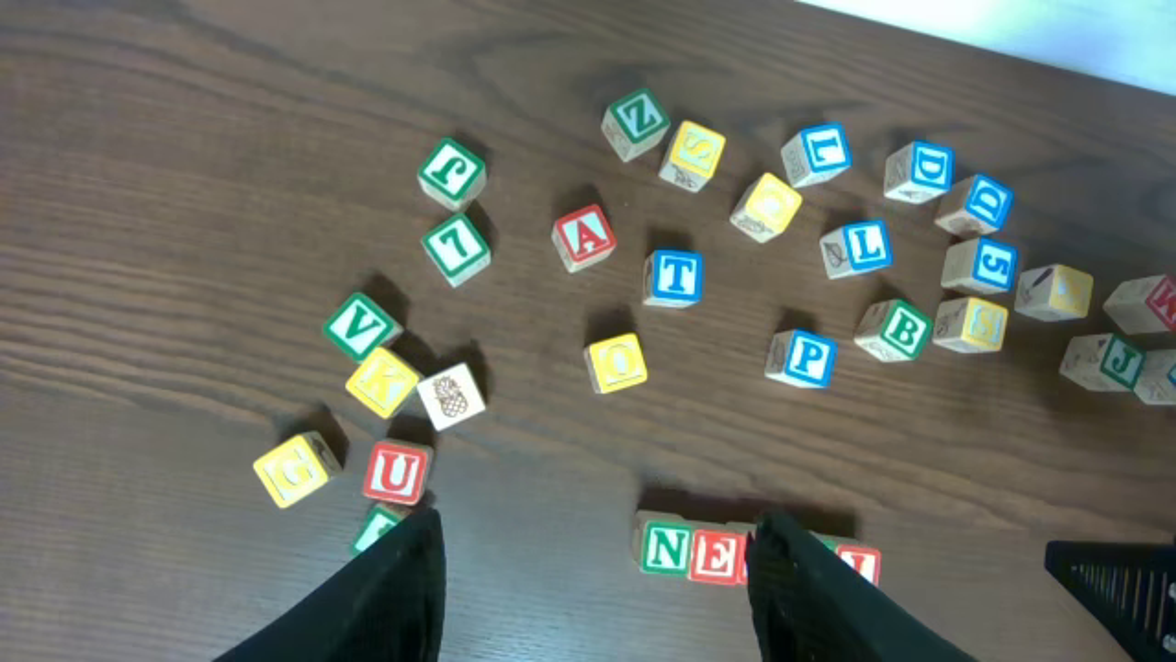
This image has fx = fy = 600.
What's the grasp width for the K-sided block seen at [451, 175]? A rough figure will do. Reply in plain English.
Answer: The width across the K-sided block seen at [451, 175] works out to 36 millimetres.
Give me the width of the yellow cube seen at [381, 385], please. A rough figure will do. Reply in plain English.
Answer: Side to side, the width of the yellow cube seen at [381, 385] is about 32 millimetres.
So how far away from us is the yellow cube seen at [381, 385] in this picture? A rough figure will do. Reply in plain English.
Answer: Along the camera's viewing axis, the yellow cube seen at [381, 385] is 336 millimetres out.
